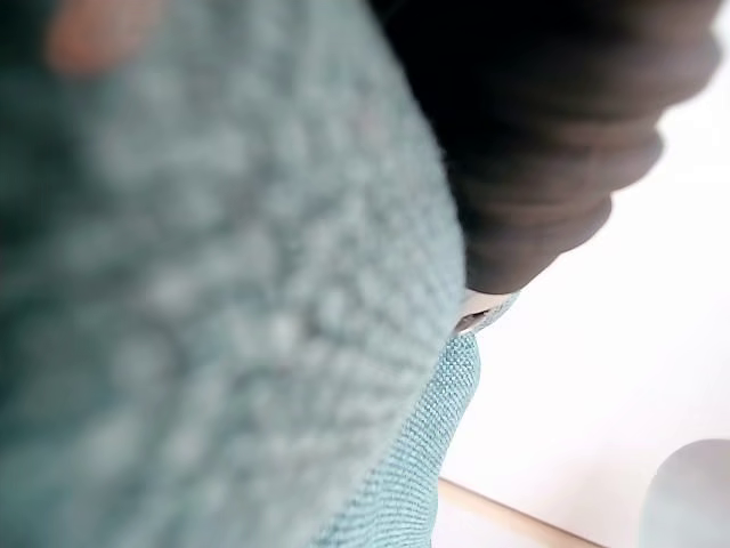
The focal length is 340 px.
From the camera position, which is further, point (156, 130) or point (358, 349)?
point (358, 349)

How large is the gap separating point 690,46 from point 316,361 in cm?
6.4

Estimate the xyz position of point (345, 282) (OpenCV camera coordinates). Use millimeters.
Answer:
(-4, 0, 46)

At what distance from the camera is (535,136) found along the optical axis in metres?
0.050

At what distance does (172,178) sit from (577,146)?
0.056 m

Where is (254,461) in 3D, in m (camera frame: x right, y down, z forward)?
(-0.019, 0.028, 0.054)

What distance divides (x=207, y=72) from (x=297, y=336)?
0.038 metres

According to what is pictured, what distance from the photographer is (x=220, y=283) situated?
4.8 centimetres

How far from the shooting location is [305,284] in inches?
2.21

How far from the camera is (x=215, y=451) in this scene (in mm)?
49

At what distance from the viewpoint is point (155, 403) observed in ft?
0.144

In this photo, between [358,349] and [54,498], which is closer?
[54,498]

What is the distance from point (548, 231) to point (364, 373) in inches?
1.85

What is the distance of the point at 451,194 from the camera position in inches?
2.37

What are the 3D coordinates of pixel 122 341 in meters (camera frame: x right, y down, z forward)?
(-0.030, 0.007, 0.042)

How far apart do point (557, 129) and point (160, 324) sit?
0.195 ft

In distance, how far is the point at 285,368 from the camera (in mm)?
55

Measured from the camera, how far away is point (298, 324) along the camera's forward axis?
0.184 ft

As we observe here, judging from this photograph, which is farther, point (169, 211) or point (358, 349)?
point (358, 349)

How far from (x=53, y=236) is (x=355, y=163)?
35 mm

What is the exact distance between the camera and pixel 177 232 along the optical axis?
4.5 centimetres
